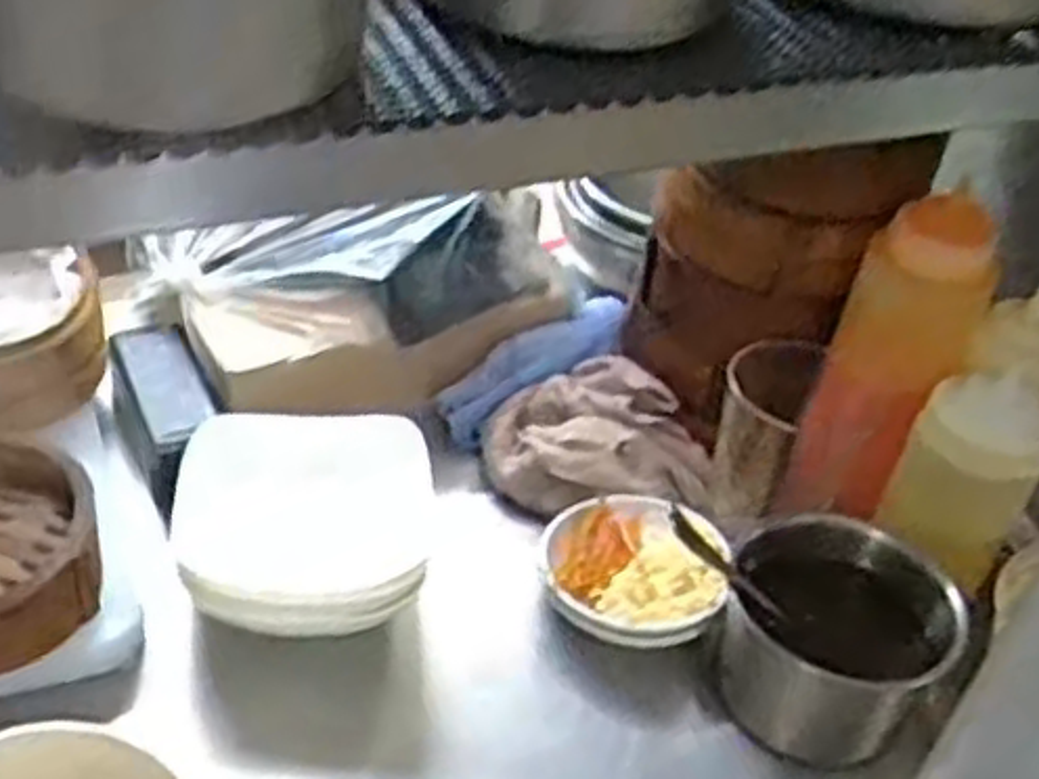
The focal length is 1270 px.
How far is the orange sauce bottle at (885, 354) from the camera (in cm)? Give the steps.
Endpoints: (966, 188), (827, 510)
Physical size ≈ 20.2 cm
Size in pixels = √((966 - 827)² + (510 - 188)²) = 351 px
Depth = focal length × physical size / size in pixels = 1270 × 20.2 / 351 = 73.1 cm
